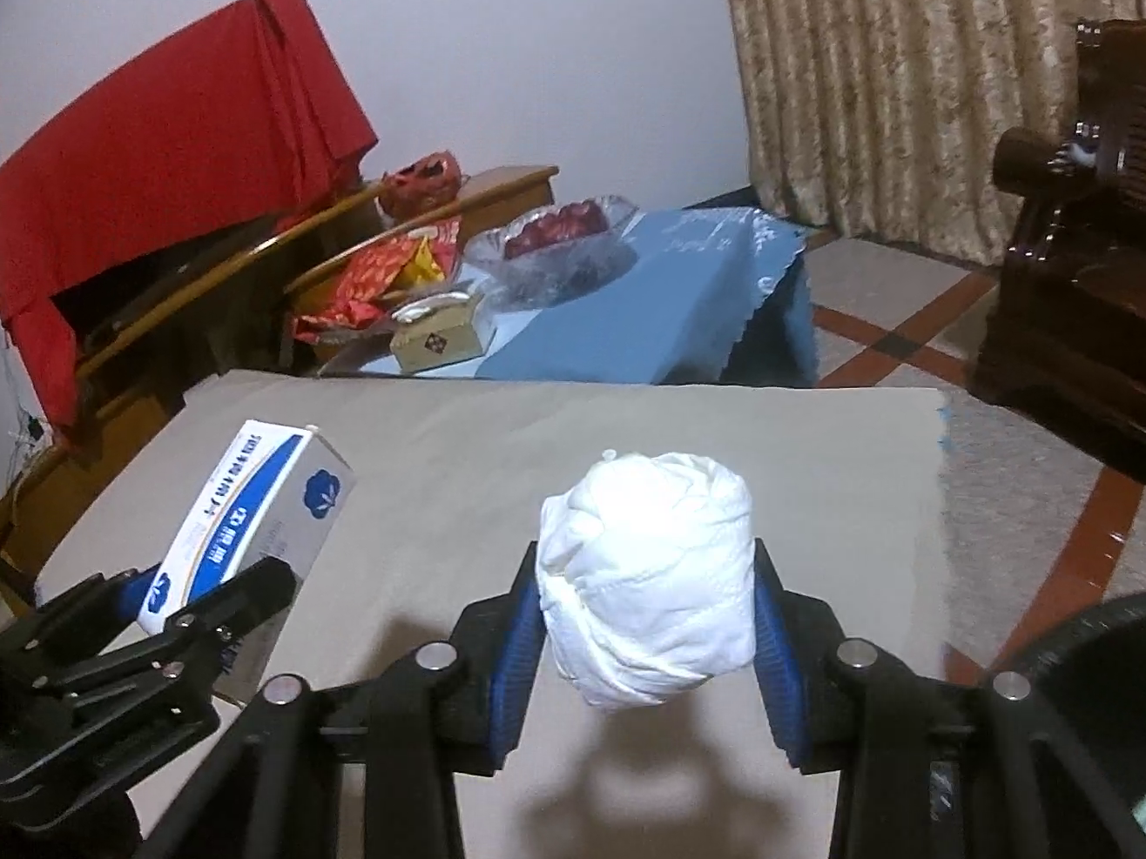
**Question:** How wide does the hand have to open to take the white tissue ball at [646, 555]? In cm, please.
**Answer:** ~4.2 cm

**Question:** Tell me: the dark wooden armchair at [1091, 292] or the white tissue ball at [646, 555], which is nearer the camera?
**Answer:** the white tissue ball

